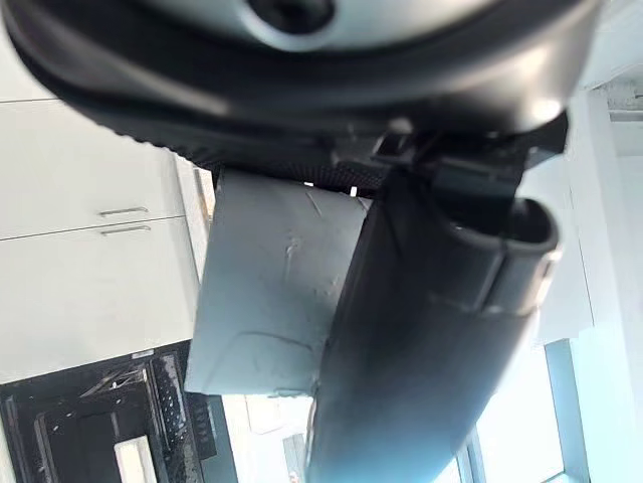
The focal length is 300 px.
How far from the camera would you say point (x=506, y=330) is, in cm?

About 6.1 cm.

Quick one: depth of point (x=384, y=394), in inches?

About 2.8 in.

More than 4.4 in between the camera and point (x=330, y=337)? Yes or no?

No.

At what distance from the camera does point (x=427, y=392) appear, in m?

About 0.069 m.

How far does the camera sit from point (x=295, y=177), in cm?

About 8.6 cm.

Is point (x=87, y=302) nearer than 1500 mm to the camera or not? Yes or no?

Yes.

